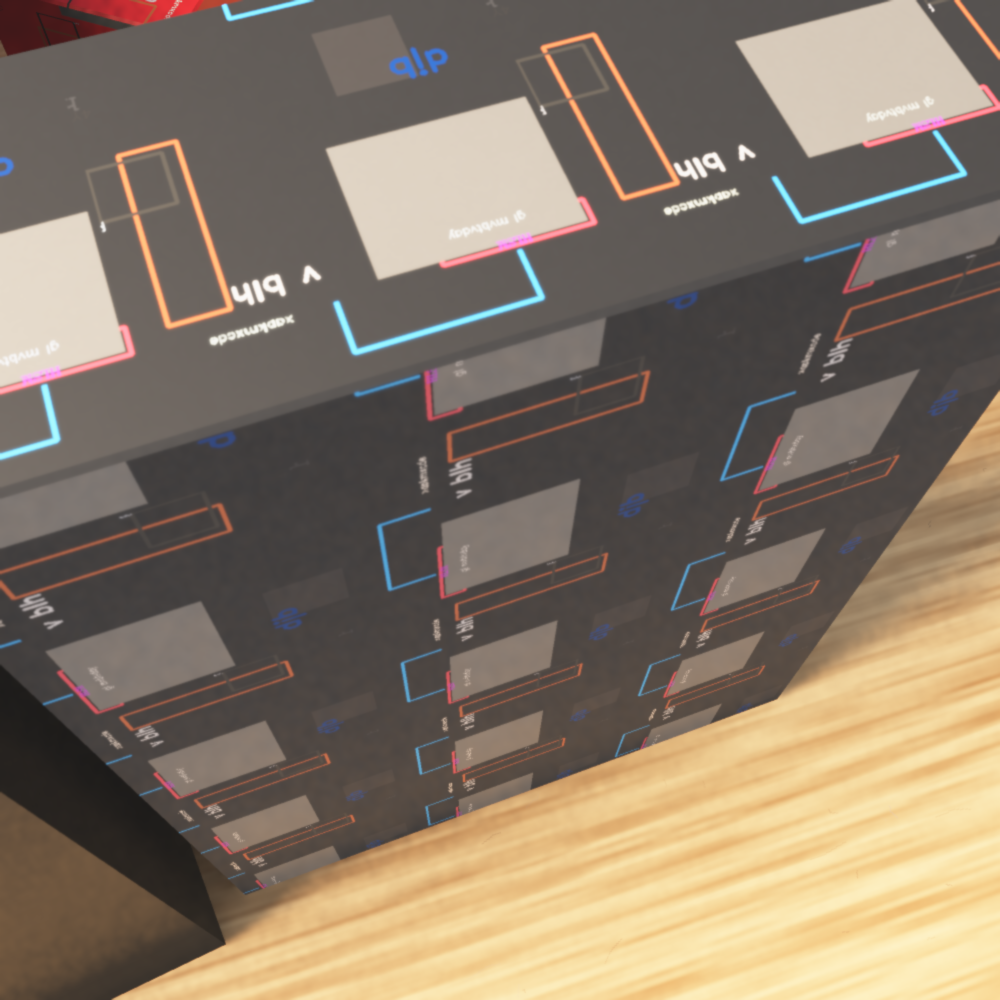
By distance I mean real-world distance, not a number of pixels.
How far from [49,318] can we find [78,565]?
2.8cm

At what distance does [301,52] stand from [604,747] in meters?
0.21

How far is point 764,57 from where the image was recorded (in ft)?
0.49

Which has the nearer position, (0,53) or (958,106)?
(958,106)

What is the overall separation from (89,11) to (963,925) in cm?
35.2

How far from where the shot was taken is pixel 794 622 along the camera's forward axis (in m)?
0.27

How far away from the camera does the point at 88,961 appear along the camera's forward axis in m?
0.26

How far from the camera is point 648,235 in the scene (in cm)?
13.7

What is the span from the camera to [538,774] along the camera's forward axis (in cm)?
31.4

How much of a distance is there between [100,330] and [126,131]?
2.9cm

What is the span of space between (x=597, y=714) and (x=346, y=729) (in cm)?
7.7

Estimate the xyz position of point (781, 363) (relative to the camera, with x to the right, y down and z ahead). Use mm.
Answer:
(37, -18, 158)

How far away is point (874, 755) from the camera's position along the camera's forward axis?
1.094 ft

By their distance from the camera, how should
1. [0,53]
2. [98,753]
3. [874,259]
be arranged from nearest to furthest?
[874,259], [98,753], [0,53]

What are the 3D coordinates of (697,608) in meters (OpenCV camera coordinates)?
(0.039, 0.021, 0.238)

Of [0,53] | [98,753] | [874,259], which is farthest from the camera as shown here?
[0,53]

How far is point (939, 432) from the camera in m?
0.20

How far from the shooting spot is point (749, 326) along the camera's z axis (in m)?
0.15

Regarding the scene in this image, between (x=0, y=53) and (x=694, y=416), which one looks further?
(x=0, y=53)

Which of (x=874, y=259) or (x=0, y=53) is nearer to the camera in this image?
(x=874, y=259)

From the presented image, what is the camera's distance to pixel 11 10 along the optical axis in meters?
0.36

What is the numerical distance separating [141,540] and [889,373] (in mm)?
106

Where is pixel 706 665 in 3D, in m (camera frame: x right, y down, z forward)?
(0.048, 0.038, 0.279)
